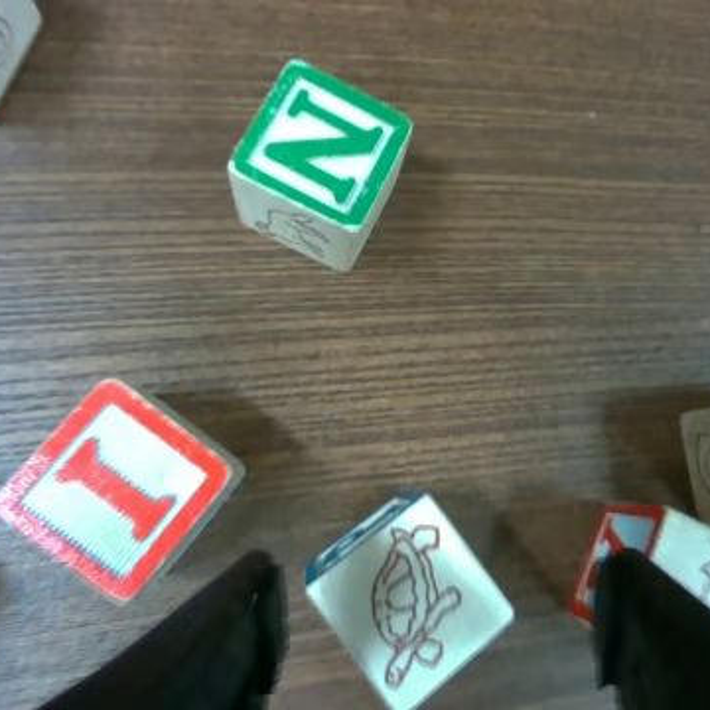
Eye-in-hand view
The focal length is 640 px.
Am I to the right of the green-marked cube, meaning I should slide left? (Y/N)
Y

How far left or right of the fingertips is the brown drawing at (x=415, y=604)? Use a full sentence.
The side-to-side move that centers the gripper on the brown drawing at (x=415, y=604) is 0.006 m to the left.

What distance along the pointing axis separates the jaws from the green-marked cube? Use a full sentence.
Counting only the direction the gripper points, the green-marked cube is ahead of the jaw tips by 0.068 m.

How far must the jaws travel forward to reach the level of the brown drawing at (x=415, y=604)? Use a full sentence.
The approach depth from the fingertips to the brown drawing at (x=415, y=604) is about 0.019 m.

